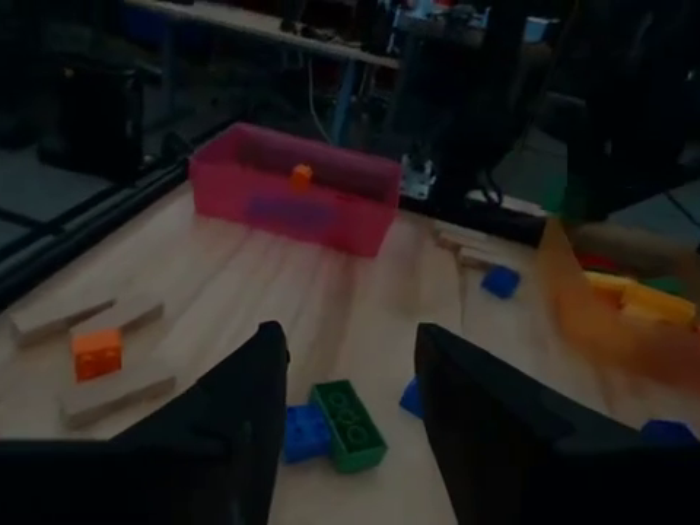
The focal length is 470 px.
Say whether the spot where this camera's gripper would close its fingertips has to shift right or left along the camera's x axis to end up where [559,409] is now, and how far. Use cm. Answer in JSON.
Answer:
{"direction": "right", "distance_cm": 2.8}

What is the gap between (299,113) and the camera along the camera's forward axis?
12.176 feet

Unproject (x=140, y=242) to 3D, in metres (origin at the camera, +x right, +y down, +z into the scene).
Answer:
(-0.227, -0.021, 0.495)

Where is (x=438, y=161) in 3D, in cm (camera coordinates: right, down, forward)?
(12.9, -15.0, 71.3)

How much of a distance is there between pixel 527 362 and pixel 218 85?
385.0 centimetres

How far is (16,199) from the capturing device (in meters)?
2.035

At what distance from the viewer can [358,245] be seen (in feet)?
1.867

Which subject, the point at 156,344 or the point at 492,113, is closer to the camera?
the point at 156,344

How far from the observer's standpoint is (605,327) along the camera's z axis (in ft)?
1.620

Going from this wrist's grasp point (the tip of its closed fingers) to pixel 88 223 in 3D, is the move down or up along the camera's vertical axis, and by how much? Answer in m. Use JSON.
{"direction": "up", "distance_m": 0.061}

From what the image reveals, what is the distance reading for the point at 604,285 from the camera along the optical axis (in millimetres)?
584

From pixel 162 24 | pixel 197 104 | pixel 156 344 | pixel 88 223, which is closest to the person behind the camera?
pixel 156 344

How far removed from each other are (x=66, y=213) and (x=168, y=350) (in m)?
2.020

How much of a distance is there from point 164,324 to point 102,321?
5.1 centimetres

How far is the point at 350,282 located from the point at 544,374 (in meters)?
0.214

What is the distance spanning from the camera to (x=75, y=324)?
1.220ft

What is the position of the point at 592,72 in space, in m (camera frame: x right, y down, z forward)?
(0.214, -0.168, 0.434)

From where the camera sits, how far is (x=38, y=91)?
7.376 ft

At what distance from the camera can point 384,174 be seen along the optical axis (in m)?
0.700

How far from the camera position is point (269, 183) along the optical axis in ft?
1.792

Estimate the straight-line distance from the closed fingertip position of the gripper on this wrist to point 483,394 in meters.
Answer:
0.040

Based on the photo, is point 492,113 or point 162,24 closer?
point 492,113

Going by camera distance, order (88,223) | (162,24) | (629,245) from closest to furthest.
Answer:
(88,223) < (629,245) < (162,24)

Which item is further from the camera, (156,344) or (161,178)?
(161,178)

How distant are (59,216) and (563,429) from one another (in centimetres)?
234.3

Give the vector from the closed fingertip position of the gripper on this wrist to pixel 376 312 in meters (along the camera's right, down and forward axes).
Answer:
(0.025, 0.032, 0.380)

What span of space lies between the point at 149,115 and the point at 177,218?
2.940 metres
